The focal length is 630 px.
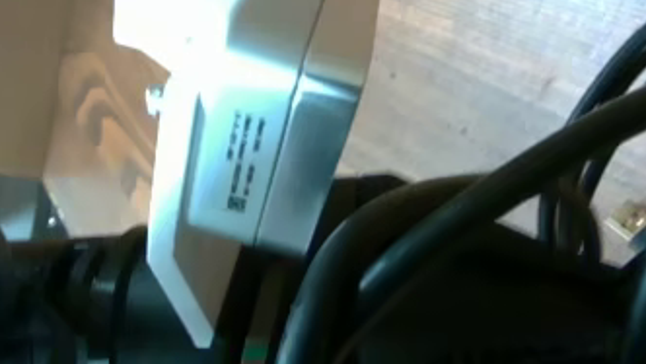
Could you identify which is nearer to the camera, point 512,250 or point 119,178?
point 512,250

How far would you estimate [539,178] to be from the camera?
0.090m

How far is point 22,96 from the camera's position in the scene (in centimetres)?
86.6

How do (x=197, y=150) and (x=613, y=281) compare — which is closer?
(x=197, y=150)

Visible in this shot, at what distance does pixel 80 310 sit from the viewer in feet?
0.508

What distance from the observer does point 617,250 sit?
0.838 feet

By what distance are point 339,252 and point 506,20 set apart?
240 mm

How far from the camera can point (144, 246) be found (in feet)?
0.540

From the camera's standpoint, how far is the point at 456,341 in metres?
0.137

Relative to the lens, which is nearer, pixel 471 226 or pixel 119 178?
pixel 471 226

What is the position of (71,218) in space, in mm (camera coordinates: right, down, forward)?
(-337, 49, 823)

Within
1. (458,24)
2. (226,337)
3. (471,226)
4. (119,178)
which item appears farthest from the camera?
(119,178)

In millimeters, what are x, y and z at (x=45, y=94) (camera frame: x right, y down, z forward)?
(-398, -126, 881)

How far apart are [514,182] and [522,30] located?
0.221 metres

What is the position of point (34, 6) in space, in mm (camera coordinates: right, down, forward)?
(-387, -235, 820)

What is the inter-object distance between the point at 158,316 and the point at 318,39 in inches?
3.32

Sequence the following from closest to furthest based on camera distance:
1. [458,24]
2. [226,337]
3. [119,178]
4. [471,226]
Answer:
[471,226], [226,337], [458,24], [119,178]

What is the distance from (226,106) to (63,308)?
3.50 inches

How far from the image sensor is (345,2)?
10.8cm

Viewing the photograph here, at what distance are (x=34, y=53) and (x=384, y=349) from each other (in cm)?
85.1

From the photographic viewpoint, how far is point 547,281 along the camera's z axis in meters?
0.145

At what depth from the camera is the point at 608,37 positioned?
26.0 cm

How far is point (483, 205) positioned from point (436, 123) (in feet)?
0.805
